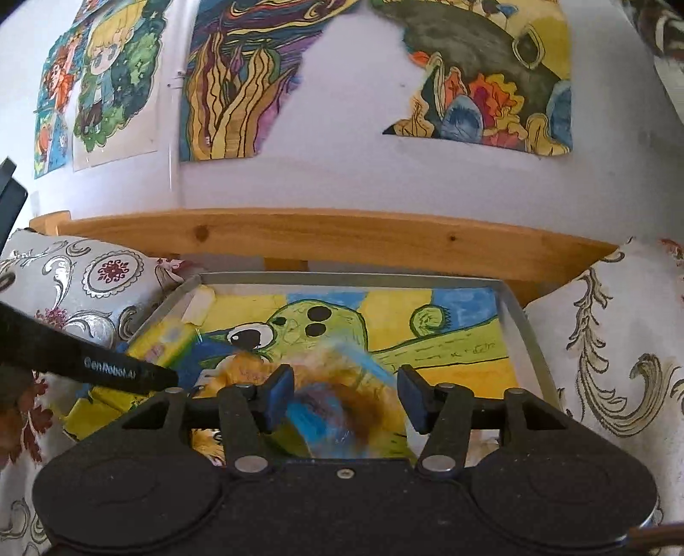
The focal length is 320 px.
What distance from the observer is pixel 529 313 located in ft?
0.852

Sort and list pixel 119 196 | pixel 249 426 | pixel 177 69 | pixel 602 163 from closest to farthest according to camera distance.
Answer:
pixel 249 426 → pixel 602 163 → pixel 177 69 → pixel 119 196

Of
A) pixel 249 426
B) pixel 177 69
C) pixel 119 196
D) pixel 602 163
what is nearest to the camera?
pixel 249 426

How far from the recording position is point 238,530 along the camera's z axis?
3.8cm

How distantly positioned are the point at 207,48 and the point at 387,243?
382 mm

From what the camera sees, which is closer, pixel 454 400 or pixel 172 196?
pixel 454 400

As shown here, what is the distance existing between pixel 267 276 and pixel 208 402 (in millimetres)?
273

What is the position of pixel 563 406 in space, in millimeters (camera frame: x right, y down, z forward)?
(151, 78, 175)

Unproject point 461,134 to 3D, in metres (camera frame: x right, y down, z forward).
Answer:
(0.133, -0.186, 0.321)

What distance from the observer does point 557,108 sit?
27.8 centimetres

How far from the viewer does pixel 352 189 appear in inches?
14.52

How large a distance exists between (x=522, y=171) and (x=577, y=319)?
0.204 meters

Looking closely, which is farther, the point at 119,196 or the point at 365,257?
the point at 119,196

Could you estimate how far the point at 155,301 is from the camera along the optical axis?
0.317 meters

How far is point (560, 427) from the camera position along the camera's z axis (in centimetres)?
6.4

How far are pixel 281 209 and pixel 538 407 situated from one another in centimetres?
31.3

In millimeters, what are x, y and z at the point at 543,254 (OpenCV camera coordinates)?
(204, -42, 283)

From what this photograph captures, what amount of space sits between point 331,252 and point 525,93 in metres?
0.307

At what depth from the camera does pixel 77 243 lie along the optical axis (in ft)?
0.971

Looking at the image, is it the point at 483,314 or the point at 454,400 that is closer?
the point at 454,400

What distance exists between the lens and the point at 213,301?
34.9cm

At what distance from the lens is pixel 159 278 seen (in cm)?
32.8

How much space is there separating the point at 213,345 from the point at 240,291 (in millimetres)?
79
